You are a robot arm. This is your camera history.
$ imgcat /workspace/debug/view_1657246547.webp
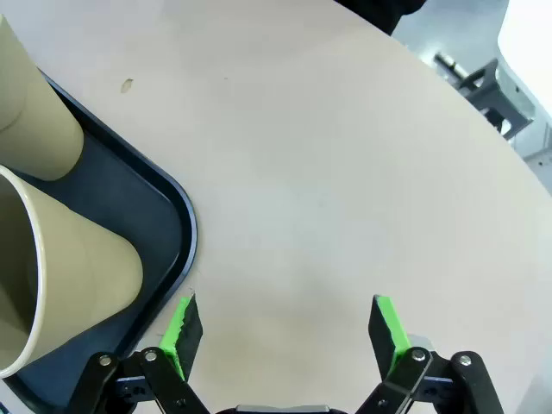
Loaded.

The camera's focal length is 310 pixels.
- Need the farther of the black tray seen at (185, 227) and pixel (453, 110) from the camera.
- Pixel (453, 110).
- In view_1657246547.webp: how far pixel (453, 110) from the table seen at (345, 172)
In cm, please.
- 16.6 centimeters.
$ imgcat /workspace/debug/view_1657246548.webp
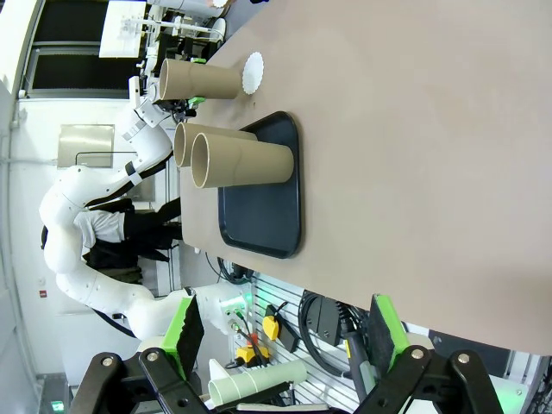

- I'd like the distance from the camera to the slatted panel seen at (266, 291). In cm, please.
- 91.0 centimeters.
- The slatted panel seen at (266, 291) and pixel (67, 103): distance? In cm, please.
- 402.9 centimeters.
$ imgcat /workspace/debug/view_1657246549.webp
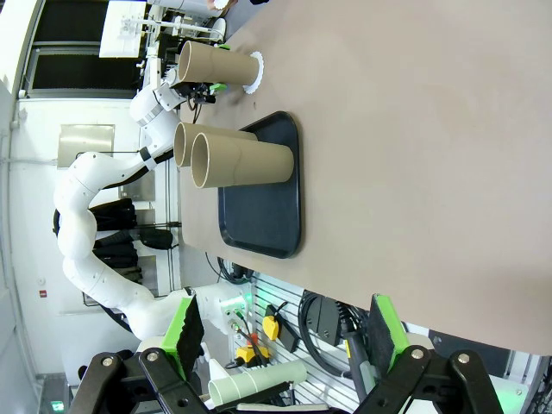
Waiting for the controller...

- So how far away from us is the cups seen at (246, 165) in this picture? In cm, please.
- 47.1 centimeters.
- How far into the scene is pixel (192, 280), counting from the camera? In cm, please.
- 390.8 centimeters.
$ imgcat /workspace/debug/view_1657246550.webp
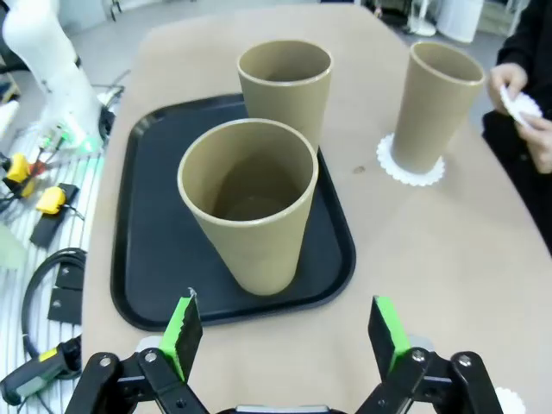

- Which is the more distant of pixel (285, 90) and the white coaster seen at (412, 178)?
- The white coaster seen at (412, 178).
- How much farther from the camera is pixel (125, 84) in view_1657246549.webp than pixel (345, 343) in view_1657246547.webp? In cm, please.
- 347.6 centimeters.
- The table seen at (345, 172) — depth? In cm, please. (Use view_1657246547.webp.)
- 27.0 centimeters.
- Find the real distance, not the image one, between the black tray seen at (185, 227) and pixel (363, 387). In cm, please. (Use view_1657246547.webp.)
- 20.9 centimeters.
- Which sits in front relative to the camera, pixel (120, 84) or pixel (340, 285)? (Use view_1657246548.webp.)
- Pixel (340, 285).
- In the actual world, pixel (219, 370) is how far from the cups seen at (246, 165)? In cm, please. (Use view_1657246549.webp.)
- 98.4 centimeters.
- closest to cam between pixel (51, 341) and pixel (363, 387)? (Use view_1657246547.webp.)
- Pixel (51, 341).
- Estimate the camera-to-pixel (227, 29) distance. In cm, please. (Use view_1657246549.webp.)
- 277.7 centimeters.
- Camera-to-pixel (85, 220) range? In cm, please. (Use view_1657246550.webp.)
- 53.4 centimeters.
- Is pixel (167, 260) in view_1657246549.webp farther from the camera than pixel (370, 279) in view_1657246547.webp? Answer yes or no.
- Yes.
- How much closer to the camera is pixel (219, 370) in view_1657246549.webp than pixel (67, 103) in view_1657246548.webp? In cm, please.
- 216.2 centimeters.
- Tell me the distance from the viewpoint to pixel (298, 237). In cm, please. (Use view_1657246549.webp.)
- 51.1 centimeters.
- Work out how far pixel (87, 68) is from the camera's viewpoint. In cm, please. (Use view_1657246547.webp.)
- 25.6 centimeters.
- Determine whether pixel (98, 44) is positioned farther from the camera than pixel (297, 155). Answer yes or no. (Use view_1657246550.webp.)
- Yes.
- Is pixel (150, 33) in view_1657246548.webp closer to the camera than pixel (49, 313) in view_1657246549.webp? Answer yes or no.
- Yes.
